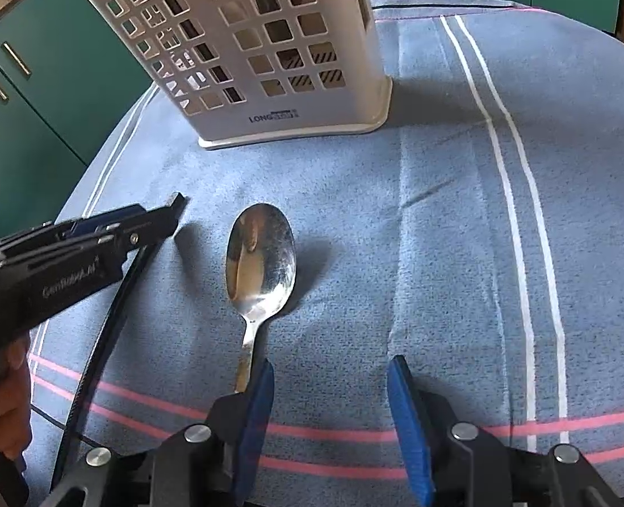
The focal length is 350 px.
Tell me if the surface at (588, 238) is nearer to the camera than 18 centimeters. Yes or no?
yes
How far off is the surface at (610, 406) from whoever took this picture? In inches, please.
The depth is 3.5 inches.
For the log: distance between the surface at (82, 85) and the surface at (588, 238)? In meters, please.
About 0.798 meters.
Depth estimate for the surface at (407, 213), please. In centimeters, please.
The surface at (407, 213) sits about 16.3 centimeters away.
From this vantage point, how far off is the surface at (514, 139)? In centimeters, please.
Maybe 16.5 centimeters.
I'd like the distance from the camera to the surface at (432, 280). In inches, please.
5.6 inches or so.
